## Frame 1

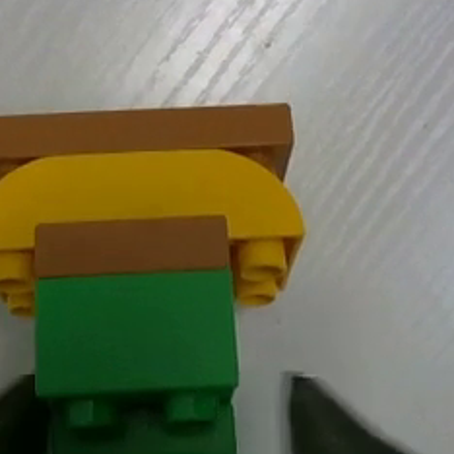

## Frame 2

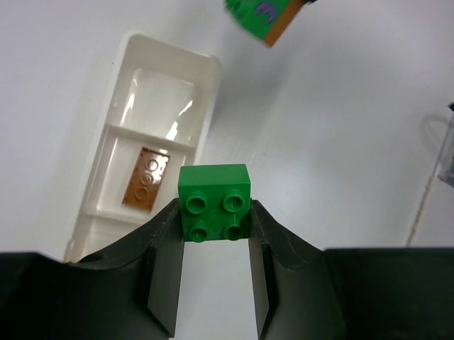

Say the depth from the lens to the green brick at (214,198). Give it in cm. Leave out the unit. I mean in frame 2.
12.0
